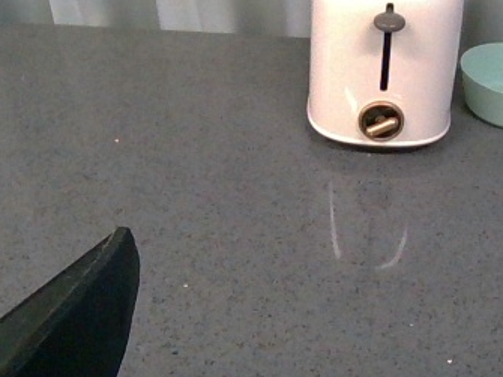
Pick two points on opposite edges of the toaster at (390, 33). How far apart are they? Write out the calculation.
Actual size ≈ 12.3 cm
Endpoints: (311, 30), (458, 36)
Size in pixels = √((458 - 311)² + (36 - 30)²) = 147 px
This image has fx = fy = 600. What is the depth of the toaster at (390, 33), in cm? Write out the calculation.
Depth = focal length · actual size / size in pixels = 600 · 12.3 / 147 = 50.2 cm
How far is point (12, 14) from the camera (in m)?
0.83
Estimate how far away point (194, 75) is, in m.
0.69
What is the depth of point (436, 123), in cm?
53.8
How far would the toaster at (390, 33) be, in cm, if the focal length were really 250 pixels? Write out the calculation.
Depth = focal length · actual size / size in pixels = 250 · 12.3 / 147 = 20.9 cm
